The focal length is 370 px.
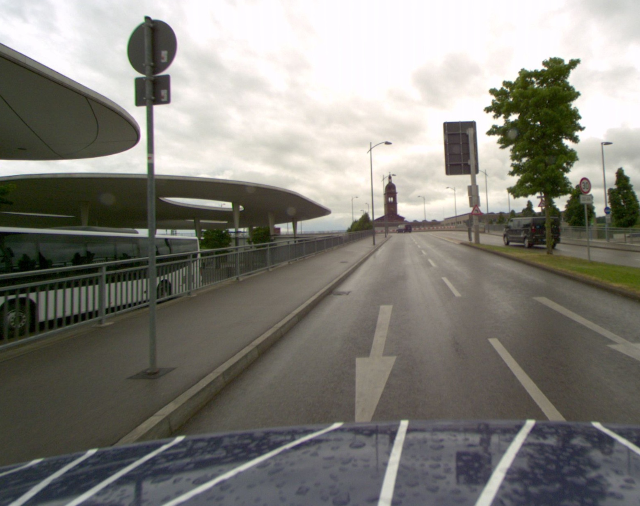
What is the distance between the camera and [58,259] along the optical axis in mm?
16955

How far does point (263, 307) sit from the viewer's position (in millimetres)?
8415

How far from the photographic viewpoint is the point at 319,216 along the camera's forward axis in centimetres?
5668

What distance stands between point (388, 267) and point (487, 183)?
1495 inches

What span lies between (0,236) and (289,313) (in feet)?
30.6

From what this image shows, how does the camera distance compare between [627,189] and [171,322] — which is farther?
[627,189]

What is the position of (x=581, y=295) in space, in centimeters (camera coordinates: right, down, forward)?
(565, 94, 706)

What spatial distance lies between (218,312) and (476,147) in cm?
2162

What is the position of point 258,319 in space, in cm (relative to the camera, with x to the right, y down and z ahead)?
(-99, 120, 727)

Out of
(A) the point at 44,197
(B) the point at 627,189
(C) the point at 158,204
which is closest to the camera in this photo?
(B) the point at 627,189

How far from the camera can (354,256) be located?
66.8 ft

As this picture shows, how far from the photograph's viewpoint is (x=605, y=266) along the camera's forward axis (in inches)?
429

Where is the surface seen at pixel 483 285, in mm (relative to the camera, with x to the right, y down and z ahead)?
(4356, 874, 9246)

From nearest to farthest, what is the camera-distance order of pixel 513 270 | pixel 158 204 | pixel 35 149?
1. pixel 513 270
2. pixel 35 149
3. pixel 158 204

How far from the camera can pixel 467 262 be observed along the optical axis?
14.7 m

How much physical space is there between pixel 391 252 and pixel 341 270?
31.4ft

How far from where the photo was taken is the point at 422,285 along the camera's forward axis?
10.1 meters

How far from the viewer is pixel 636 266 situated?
39.3 feet

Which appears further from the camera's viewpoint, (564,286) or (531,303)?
(564,286)

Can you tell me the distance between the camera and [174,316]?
808cm

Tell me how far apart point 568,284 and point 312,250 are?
45.4 ft

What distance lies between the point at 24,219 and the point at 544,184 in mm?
56299

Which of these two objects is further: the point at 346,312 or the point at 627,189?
the point at 627,189
